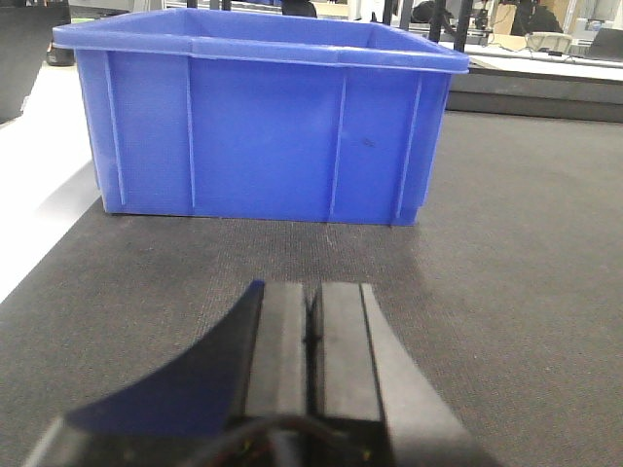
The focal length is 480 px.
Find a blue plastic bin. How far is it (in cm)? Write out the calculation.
Position in the image: (263, 135)
Edge pixels: (84, 108), (441, 123)
Size in pixels = sqrt((441 - 84)^2 + (123 - 108)^2) = 357 px
Physical size ≈ 32.3 cm
Depth = focal length * physical size / size in pixels = 480 * 32.3 / 357 = 43.4 cm
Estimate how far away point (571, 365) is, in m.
0.319
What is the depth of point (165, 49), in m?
0.385
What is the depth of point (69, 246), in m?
0.407
